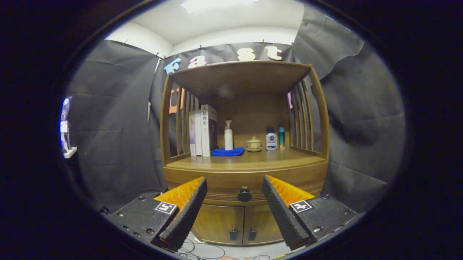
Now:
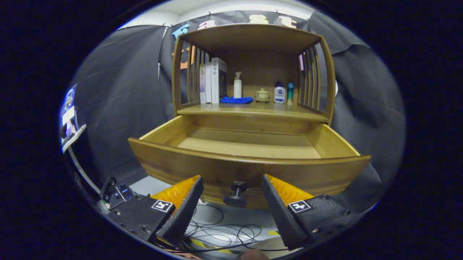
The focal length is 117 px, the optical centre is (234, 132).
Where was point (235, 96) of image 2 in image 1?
[226, 147]
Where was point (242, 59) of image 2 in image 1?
[231, 105]
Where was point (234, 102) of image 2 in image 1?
[225, 154]
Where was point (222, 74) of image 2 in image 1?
[213, 123]
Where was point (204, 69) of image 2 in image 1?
[193, 118]
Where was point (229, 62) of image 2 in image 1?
[219, 108]
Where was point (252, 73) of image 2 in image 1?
[243, 120]
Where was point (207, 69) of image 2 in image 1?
[197, 118]
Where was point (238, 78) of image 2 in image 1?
[228, 128]
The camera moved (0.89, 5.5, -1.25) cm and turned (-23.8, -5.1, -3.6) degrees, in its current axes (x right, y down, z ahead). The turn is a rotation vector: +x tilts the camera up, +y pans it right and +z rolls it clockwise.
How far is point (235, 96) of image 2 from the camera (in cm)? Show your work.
Match in image 1: (226, 147)
Lens distortion: too large to triangulate
Estimated depth ~ 60.9 cm
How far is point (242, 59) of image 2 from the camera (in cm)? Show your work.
Match in image 1: (231, 105)
Lens distortion: too large to triangulate
Estimated depth ~ 54.3 cm
